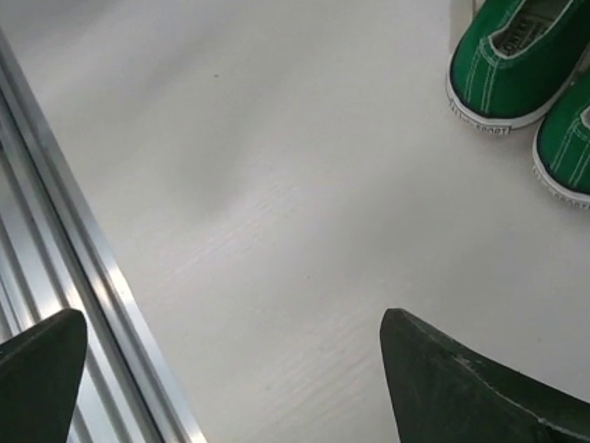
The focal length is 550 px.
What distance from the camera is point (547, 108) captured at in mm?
329

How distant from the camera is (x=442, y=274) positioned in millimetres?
364

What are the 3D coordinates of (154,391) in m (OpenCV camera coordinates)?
(-0.103, 0.125, 0.391)

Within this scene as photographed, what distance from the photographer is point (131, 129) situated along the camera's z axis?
1.535 ft

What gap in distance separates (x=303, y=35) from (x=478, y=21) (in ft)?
0.529

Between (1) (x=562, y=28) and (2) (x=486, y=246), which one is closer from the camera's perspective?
(1) (x=562, y=28)

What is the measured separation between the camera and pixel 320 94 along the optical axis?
0.427 m

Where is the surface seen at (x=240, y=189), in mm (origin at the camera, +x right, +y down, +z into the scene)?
(-42, -24, 421)

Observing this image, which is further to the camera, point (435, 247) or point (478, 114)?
point (435, 247)

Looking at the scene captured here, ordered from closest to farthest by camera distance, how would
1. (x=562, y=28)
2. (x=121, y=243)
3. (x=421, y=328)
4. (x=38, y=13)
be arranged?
(x=421, y=328) → (x=562, y=28) → (x=121, y=243) → (x=38, y=13)

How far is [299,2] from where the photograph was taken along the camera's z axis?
0.459 metres

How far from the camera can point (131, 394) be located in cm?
39.6

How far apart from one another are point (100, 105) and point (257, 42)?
15.2cm

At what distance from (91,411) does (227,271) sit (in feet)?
0.491

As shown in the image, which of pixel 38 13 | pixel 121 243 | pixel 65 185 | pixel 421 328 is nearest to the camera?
pixel 421 328

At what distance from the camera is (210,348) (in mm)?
389

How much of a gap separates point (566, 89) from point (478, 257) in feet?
0.362

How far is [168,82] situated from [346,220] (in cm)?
20.5

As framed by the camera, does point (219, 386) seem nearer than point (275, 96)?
Yes

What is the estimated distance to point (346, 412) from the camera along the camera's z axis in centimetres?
35.2

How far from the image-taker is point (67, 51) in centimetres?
51.6

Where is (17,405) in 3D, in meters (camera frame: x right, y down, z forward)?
(-0.052, 0.034, 0.097)

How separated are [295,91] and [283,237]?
11.8 cm
